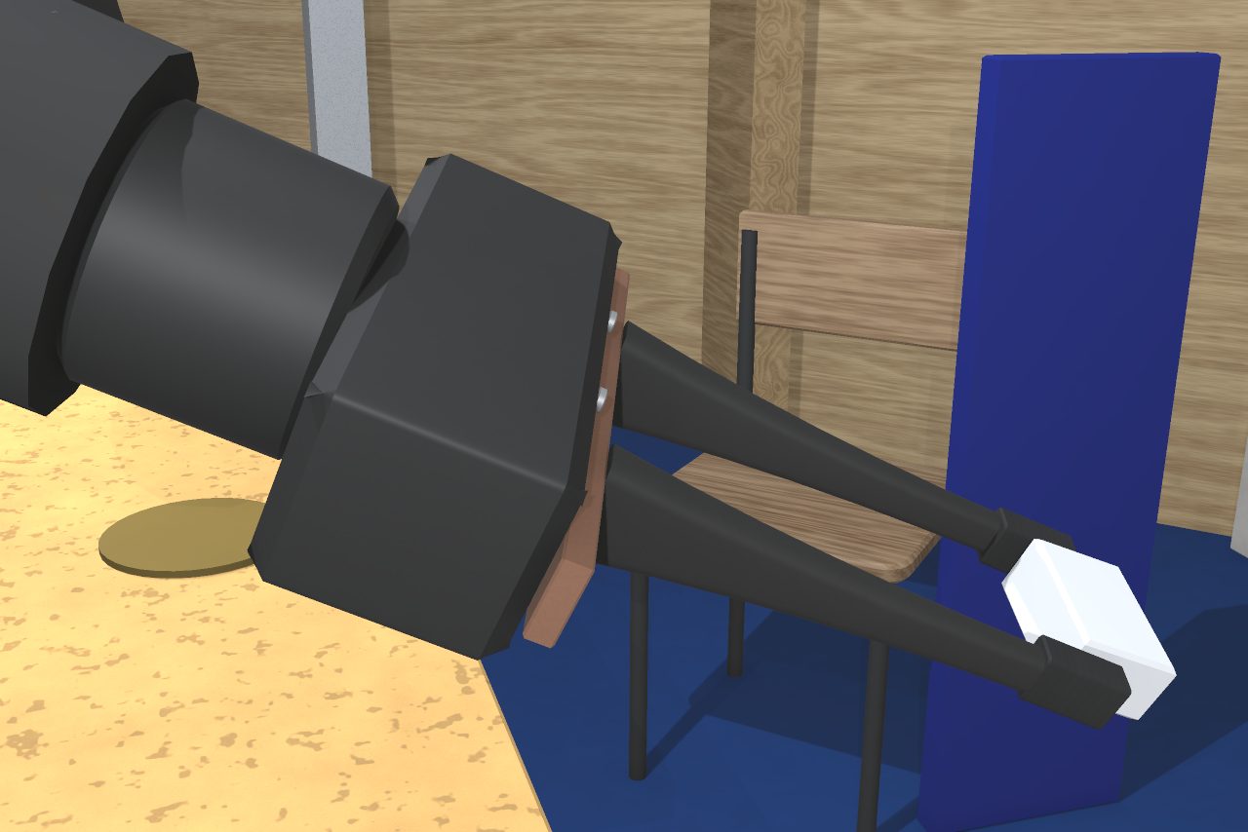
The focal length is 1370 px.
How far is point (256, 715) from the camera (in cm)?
56.8
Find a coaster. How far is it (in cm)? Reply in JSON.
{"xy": [183, 539], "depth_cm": 73.0}
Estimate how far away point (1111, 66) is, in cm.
173.9
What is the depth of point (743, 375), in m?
2.323
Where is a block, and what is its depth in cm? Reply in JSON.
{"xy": [1089, 616], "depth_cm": 29.4}
